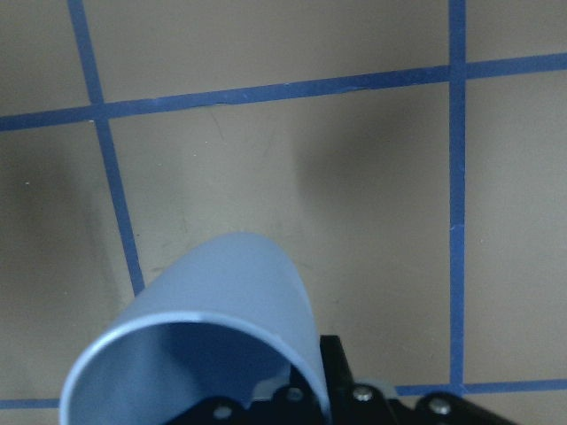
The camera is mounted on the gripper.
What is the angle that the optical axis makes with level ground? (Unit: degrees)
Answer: Approximately 72 degrees.
